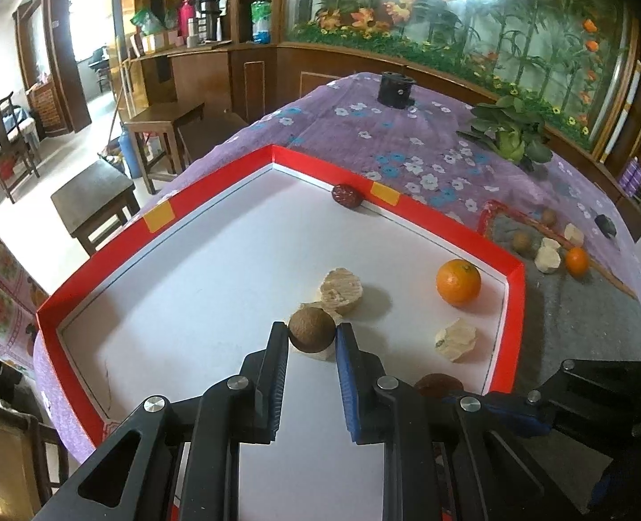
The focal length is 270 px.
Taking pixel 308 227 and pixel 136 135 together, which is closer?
pixel 308 227

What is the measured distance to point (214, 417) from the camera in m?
0.061

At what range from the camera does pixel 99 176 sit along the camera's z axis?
2.281 feet

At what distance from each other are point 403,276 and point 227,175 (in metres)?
0.175

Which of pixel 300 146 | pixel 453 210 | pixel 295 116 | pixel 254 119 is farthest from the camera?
pixel 254 119

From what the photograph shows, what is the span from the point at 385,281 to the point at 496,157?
368 mm

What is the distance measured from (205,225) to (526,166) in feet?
1.778

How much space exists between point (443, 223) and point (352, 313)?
0.112 m

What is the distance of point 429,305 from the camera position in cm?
17.9

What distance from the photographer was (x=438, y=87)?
100.6cm

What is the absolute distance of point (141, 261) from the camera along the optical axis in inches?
6.99

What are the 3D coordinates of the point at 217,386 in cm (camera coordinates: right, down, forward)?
(-3.2, 3.9, 7.4)

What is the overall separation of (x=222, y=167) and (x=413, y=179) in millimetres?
207

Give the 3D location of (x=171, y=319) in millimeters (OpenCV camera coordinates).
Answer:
(-94, 37, 153)

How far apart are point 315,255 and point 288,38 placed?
1457mm

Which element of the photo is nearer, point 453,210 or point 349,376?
point 349,376

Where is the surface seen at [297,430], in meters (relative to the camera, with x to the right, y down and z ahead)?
(-0.011, 0.087, 0.121)

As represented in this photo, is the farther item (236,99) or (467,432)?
(236,99)

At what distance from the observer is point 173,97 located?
1.559 meters

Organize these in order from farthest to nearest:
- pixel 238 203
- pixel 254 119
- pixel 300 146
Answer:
pixel 254 119
pixel 300 146
pixel 238 203

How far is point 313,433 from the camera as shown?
0.120 m

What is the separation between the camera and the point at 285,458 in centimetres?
11.0

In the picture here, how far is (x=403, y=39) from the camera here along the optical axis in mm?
961
